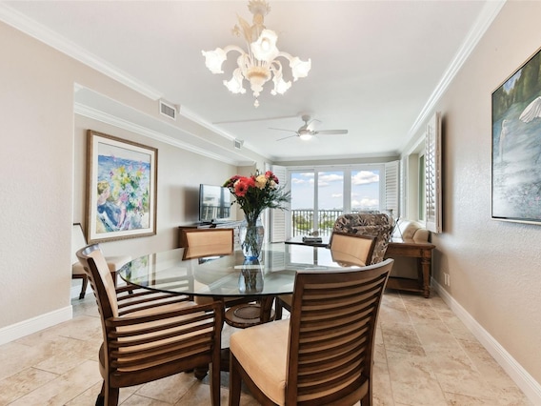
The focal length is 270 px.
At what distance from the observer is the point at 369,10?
1.85 m

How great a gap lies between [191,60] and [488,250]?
3.03m

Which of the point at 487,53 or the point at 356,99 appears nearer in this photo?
the point at 487,53

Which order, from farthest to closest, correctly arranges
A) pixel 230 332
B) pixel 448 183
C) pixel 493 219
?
1. pixel 448 183
2. pixel 230 332
3. pixel 493 219

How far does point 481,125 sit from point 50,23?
3471 mm

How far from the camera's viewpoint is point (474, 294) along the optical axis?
216cm

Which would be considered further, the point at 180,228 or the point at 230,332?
the point at 180,228

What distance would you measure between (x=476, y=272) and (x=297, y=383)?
6.64 feet

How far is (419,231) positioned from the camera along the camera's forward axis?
3354mm

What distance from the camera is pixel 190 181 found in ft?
16.9

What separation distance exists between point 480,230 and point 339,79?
1.98 meters

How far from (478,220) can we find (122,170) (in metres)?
4.06

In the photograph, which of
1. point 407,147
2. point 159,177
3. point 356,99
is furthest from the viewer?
point 407,147

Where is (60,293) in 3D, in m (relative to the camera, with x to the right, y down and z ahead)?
(-1.88, 0.81, 2.47)

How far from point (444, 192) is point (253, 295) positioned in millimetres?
2641

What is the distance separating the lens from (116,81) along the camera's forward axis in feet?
9.50

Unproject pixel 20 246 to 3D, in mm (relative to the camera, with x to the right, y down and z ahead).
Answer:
(-1980, 344, 2202)

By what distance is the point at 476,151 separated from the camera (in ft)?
6.86

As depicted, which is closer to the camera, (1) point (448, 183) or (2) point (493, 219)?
(2) point (493, 219)

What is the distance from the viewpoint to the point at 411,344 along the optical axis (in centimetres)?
204

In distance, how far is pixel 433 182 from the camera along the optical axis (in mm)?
3061

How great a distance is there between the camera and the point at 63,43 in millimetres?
2365

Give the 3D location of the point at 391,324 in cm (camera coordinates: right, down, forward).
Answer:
(112, 111, 240)
